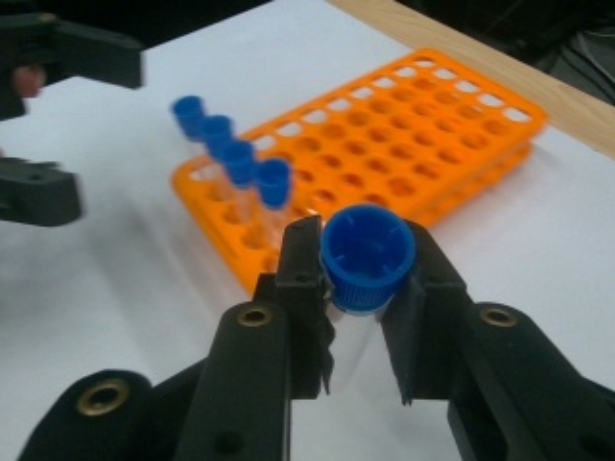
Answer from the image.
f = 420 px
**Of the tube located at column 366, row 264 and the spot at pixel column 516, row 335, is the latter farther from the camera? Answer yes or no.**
no

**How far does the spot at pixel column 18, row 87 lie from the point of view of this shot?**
Depth: 20.5cm.

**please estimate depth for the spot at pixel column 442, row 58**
The depth is 33.8cm.

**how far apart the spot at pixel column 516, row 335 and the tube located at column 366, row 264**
Roughly 3.4cm.

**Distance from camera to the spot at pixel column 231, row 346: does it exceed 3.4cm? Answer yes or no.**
yes

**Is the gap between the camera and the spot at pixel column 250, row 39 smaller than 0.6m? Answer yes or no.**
yes

